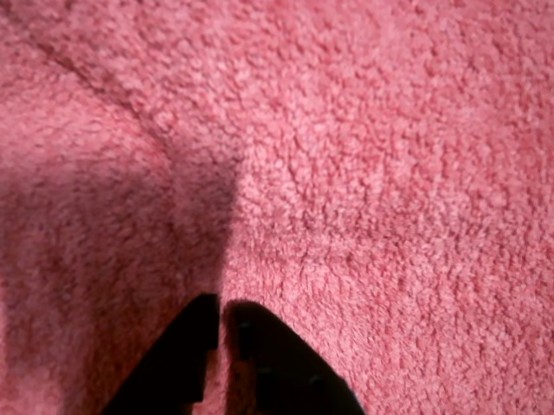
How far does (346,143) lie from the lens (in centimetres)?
12.7

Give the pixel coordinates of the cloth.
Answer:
(363, 173)

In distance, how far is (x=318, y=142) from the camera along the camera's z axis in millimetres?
125
